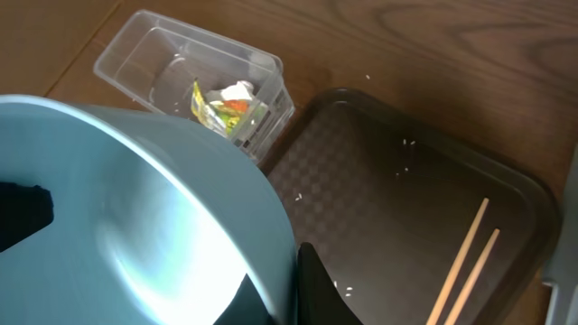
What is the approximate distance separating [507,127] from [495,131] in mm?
13

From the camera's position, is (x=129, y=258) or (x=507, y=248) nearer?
(x=129, y=258)

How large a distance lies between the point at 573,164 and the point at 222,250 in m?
0.361

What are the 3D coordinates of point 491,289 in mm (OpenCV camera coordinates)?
(197, 123, 279)

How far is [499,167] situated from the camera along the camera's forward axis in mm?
311

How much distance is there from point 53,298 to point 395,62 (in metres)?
0.422

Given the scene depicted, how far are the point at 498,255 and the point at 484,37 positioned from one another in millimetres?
271

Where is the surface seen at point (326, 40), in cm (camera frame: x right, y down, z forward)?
(6.3, -18.8, 45.5)

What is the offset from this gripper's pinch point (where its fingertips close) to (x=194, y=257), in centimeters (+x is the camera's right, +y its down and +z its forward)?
(-4.1, 0.8, 3.5)

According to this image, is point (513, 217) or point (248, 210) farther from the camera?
point (513, 217)

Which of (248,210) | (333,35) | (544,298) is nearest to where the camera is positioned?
(248,210)

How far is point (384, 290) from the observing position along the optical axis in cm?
30.8

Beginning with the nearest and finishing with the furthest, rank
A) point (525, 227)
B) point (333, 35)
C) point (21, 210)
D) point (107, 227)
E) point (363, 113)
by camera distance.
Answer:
point (21, 210)
point (107, 227)
point (525, 227)
point (363, 113)
point (333, 35)

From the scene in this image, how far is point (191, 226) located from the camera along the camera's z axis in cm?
12.8

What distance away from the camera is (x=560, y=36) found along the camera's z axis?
34.4cm

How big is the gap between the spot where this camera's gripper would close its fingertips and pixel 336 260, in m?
0.258

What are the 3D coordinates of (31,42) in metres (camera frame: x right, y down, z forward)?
(-0.571, -0.264, 0.650)

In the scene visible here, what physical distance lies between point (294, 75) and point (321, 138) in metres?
0.121

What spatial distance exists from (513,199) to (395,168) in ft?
0.392

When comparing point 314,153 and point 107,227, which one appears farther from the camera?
point 314,153

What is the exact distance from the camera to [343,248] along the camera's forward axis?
1.103 ft

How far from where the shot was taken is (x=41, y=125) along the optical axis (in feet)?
0.315

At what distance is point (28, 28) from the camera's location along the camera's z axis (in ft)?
2.138

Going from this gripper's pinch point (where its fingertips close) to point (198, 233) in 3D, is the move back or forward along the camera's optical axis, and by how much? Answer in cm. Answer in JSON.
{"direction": "forward", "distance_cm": 3.3}

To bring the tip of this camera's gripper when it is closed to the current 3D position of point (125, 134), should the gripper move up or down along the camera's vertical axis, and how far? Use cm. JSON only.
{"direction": "up", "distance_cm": 4.1}

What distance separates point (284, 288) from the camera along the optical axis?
72 mm

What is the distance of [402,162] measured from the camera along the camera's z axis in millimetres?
348
